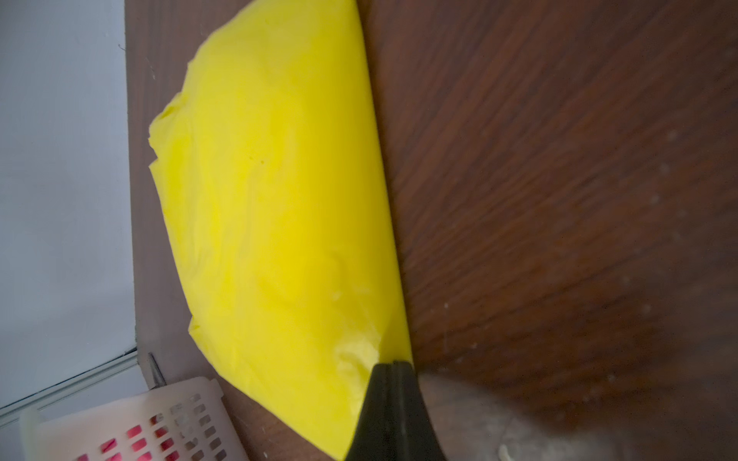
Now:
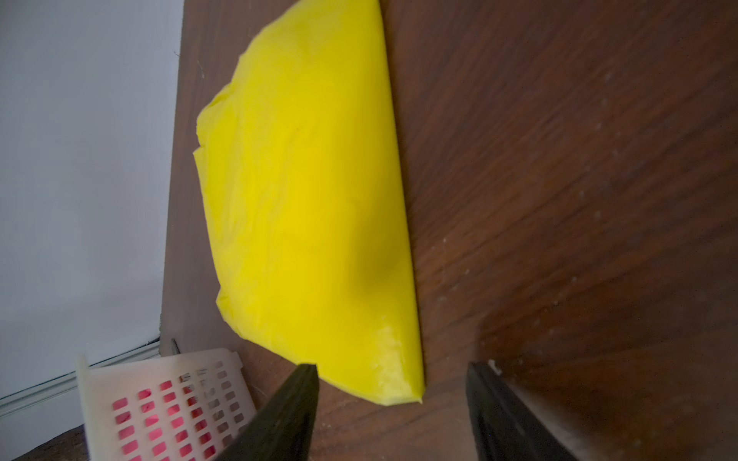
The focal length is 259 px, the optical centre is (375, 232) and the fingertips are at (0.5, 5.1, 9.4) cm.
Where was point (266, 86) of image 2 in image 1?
[219, 107]
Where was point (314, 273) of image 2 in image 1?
[291, 331]
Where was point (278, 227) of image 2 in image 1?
[246, 273]
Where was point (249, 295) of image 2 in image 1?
[222, 334]
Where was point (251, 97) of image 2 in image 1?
[206, 115]
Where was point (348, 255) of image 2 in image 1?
[331, 318]
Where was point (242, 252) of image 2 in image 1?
[211, 286]
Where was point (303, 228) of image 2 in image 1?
[274, 279]
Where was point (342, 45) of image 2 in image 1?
[312, 62]
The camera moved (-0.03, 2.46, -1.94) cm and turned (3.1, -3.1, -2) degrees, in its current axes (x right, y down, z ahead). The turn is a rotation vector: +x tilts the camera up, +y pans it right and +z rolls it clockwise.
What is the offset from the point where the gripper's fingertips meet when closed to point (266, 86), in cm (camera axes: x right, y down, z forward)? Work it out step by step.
In image 1: (219, 107)
Lens distortion: small, but non-square pixels can throw off triangulation
Depth by eye ~ 12.9 cm
Right of the camera ~ -5.5 cm
Down from the camera ~ -6.8 cm
From the fingertips = (right, down, depth) - fingertips = (-5.5, -6.8, 12.9) - (0.5, 5.1, 9.4) = (-6.0, -11.9, 3.5) cm
Would the fingertips close on that exact spot? no
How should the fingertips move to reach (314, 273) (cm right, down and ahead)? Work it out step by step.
In image 1: (291, 331)
Lens distortion: small
Corrected for the turn = (291, 331) rotated by (-3.1, 3.1, 2) degrees = (301, 343)
Disparity in y = 343 - 273 = 70 px
Pixels from centre = 343 - 232 = 111 px
Depth = (focal length * move down - pixels from centre * move ahead) / disparity = (259 * 2.46 - 111 * (-1.94)) / 70 = (637.14 - (-215.34)) / 70 = 852.48 / 70 = 12.2 cm
Right of the camera = (x - centre x) * depth / focal length = (314 - 375) * 12.2 / 259 = -2.9 cm
Down from the camera = (y - centre y) * depth / focal length = (273 - 232) * 12.2 / 259 = 1.9 cm
From the fingertips = (right, down, depth) - fingertips = (-2.9, 1.9, 12.2) - (0.5, 5.1, 9.4) = (-3.4, -3.2, 2.8) cm
Would the fingertips close on that exact spot? no
